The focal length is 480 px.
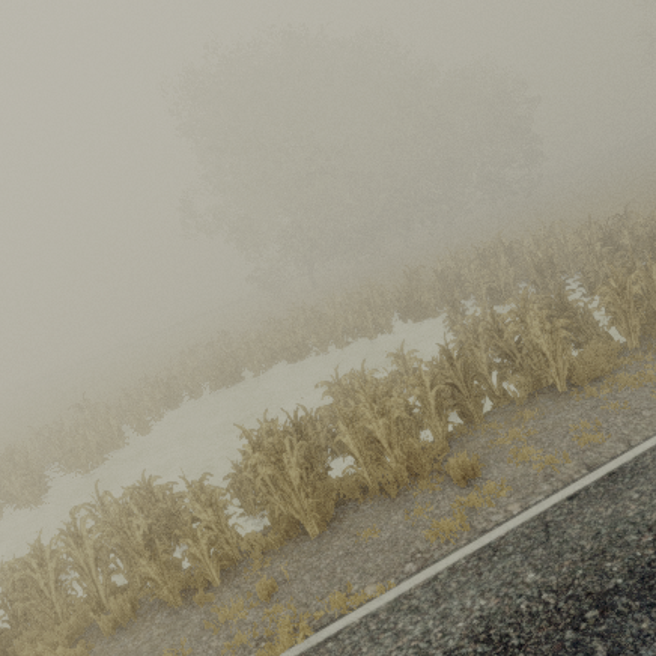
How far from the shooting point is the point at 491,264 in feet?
59.5

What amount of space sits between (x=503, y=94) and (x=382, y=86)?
9816 millimetres

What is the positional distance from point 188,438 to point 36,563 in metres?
9.63

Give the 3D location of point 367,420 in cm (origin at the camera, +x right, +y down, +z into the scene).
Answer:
(69, 163, 823)

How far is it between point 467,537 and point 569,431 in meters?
2.97

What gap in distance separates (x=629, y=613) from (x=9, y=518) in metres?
17.8

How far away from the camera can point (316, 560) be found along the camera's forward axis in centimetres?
703

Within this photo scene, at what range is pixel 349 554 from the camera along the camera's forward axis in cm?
689

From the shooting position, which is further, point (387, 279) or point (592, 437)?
point (387, 279)

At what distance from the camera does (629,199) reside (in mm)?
26436

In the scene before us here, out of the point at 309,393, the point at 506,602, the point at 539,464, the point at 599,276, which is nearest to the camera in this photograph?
the point at 506,602

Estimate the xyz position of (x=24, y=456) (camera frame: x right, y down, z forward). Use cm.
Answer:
(-1045, 447, 1615)

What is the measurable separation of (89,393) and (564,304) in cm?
2800

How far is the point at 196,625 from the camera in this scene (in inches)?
258

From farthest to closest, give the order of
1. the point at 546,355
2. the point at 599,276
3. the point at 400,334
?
the point at 400,334
the point at 599,276
the point at 546,355

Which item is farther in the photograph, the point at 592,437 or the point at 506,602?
the point at 592,437

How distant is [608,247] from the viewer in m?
15.3

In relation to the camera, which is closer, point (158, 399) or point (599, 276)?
point (599, 276)

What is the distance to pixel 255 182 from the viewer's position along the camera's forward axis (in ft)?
112

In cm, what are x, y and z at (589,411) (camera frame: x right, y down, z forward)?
(460, 150, 838)
